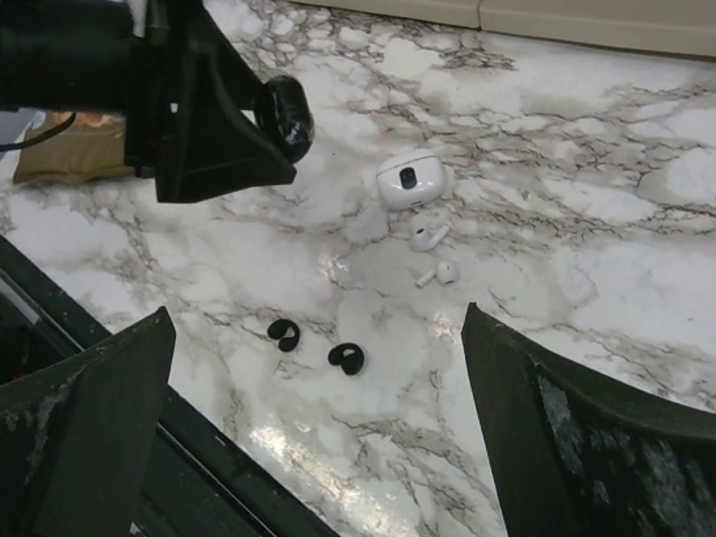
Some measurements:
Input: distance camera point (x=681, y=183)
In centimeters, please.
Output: It's 35.4 cm away.
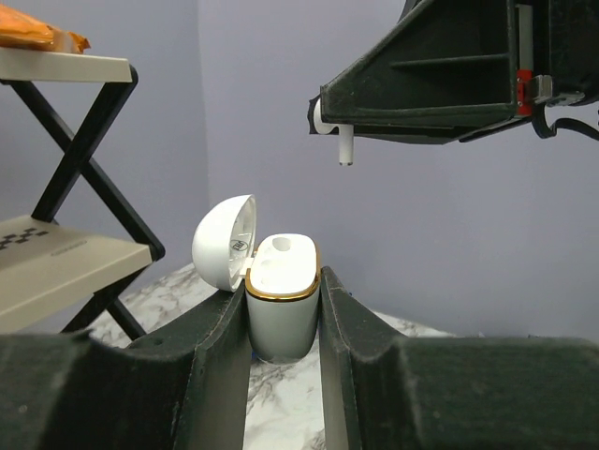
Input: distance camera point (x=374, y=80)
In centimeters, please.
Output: It's 15.8 cm away.
